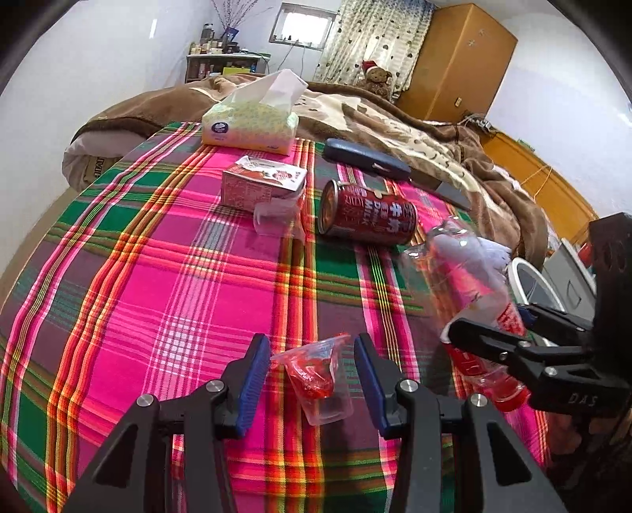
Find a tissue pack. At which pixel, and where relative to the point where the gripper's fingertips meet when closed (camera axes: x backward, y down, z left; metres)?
(248, 126), offset (-0.144, -0.238, 0.087)

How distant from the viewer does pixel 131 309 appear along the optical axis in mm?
124

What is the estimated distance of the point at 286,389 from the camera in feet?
0.412

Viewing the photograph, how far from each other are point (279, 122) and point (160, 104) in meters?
0.380

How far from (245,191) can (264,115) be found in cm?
17.0

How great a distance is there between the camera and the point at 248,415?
0.072 meters

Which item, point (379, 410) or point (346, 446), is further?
point (346, 446)

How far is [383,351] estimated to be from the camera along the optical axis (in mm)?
158

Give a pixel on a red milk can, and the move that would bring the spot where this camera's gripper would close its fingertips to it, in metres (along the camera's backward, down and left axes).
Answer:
(367, 215), offset (-0.062, -0.086, -0.044)

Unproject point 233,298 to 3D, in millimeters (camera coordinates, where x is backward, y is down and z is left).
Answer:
(-154, 14, 53)

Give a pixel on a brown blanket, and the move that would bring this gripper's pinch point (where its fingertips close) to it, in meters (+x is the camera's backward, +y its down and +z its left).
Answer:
[409,136], offset (-0.690, -0.612, -0.395)

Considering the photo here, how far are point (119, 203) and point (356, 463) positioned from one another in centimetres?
28.7

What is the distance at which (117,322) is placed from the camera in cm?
11.5

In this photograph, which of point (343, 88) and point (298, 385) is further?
point (343, 88)

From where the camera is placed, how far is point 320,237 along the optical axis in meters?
0.217

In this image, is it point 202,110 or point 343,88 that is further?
point 343,88

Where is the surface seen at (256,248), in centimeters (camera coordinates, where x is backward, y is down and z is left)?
(-18.8, -2.3, 4.5)

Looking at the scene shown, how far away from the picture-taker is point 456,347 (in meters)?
0.120

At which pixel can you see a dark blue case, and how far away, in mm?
(363, 157), 338 mm

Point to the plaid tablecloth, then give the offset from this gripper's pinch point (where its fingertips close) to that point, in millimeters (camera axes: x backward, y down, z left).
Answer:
(157,284), offset (-12, -29, 106)

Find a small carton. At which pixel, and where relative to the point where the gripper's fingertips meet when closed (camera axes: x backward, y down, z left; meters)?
[260, 185], offset (-0.060, -0.112, 0.044)

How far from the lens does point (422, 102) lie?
1.554 metres

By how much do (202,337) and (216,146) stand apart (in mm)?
284
